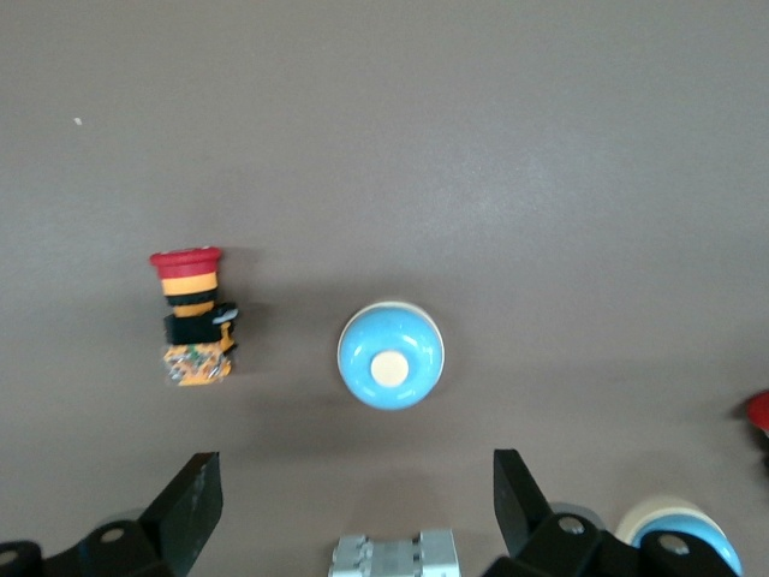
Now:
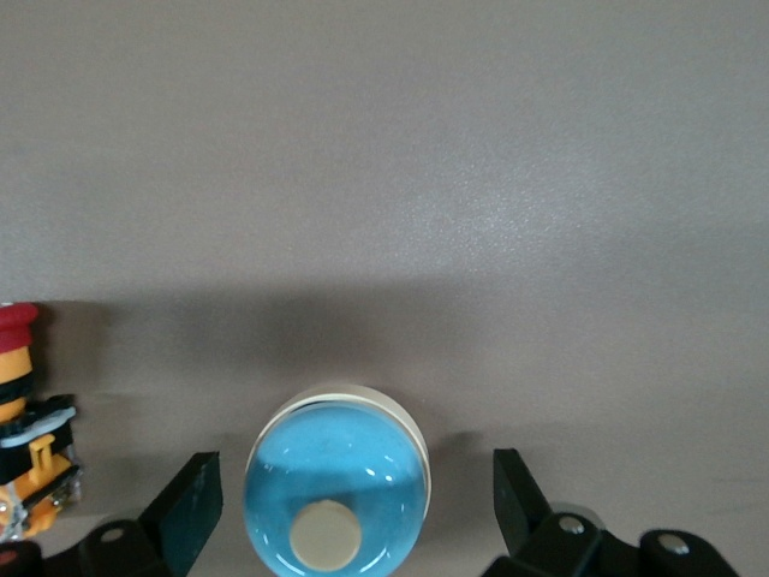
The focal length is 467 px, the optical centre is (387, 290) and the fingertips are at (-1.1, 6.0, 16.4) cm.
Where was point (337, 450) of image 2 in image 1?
[394, 328]
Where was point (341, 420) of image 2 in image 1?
[396, 314]
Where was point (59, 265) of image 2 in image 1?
[230, 226]
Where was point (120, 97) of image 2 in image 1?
[265, 127]
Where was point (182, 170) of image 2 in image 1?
[300, 171]
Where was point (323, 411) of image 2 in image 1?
[386, 310]
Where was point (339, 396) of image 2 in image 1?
[394, 305]
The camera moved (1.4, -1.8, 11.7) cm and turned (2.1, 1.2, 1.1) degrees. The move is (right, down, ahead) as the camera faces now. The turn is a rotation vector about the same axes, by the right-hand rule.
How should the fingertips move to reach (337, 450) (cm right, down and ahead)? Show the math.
Same point in image 1: (394, 328)
Lens distortion: small
Corrected for the turn = (394, 328) rotated by (-2.1, -1.2, -1.1) degrees = (385, 345)
Disparity in y = 345 - 450 = -105 px
Pixels from centre = 345 - 290 = 55 px
Depth = (focal length × move down - pixels from centre × move ahead) / disparity = (467 × (-1.8) - 55 × 11.7) / (-105) = (-840.6 - 643.5) / (-105) = -1484.1 / (-105) = 14.1 cm
Right of the camera = (x - centre x) × depth / focal length = (337 - 387) × 14.1 / 467 = -1.5 cm
Down from the camera = (y - centre y) × depth / focal length = (450 - 290) × 14.1 / 467 = 4.8 cm
From the fingertips = (right, down, depth) - fingertips = (-1.5, 4.8, 14.1) - (-1.1, 6.0, 16.4) = (-0.4, -1.2, -2.3) cm
Is that point where the fingertips would close? maybe
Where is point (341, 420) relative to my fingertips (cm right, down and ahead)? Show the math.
Same point in image 1: (396, 314)
Lens distortion: small
Corrected for the turn = (396, 314) rotated by (-2.1, -1.2, -1.1) degrees = (387, 331)
Disparity in y = 331 - 420 = -89 px
Pixels from centre = 331 - 290 = 41 px
Depth = (focal length × move down - pixels from centre × move ahead) / disparity = (467 × (-1.8) - 41 × 11.7) / (-89) = (-840.6 - 479.7) / (-89) = -1320.3 / (-89) = 14.8 cm
Right of the camera = (x - centre x) × depth / focal length = (341 - 387) × 14.8 / 467 = -1.5 cm
Down from the camera = (y - centre y) × depth / focal length = (420 - 290) × 14.8 / 467 = 4.1 cm
From the fingertips = (right, down, depth) - fingertips = (-1.5, 4.1, 14.8) - (-1.1, 6.0, 16.4) = (-0.4, -1.9, -1.6) cm
Is that point where the fingertips would close? no
